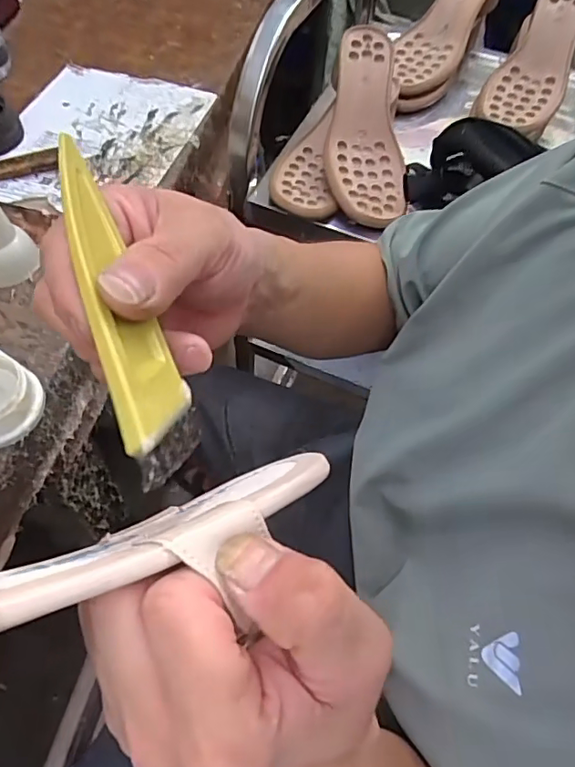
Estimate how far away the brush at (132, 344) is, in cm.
18.4
